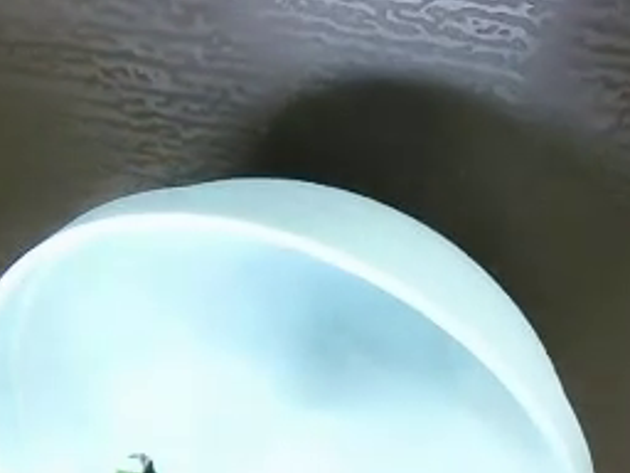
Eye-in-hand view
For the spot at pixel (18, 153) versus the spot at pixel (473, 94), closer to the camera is the spot at pixel (473, 94).
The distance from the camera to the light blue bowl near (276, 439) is 17.2 cm.
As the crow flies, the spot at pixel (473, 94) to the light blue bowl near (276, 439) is 7.6 cm.
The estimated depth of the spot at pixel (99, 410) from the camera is 17.2 cm.
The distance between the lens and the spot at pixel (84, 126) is 18.5 cm.
